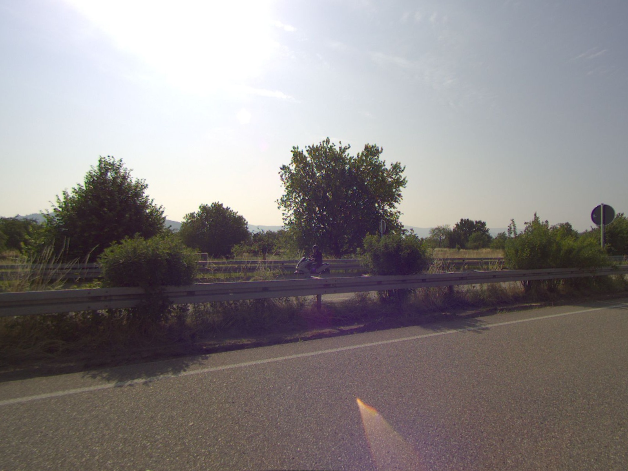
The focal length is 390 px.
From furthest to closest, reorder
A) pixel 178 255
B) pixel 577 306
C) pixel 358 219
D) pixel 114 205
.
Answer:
1. pixel 358 219
2. pixel 114 205
3. pixel 577 306
4. pixel 178 255

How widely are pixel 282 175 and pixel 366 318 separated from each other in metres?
29.1

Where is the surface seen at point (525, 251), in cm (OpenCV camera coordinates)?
(598, 43, 1112)

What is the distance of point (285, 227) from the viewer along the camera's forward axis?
3131 centimetres

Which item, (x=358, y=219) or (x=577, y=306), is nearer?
(x=577, y=306)

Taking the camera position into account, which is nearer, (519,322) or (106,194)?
(519,322)

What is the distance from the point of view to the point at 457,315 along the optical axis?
8.42m

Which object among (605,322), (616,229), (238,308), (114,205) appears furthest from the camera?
(616,229)

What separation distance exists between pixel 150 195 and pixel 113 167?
2059mm

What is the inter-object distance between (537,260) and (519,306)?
2.92 meters

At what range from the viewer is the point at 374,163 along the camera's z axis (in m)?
33.4

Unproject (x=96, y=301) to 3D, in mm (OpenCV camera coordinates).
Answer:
(-3071, 899, 5371)

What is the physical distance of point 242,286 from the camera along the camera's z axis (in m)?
6.59

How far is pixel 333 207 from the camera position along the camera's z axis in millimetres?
30408

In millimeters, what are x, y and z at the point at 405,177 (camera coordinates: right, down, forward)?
(8046, -4888, 34366)

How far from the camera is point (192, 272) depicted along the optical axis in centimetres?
612

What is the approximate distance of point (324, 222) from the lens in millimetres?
33767

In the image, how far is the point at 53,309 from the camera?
533cm

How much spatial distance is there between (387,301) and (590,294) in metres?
7.02

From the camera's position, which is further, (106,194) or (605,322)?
(106,194)

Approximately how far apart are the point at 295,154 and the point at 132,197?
17.4m

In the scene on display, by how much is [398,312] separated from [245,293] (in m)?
3.47

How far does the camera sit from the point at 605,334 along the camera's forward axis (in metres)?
6.42
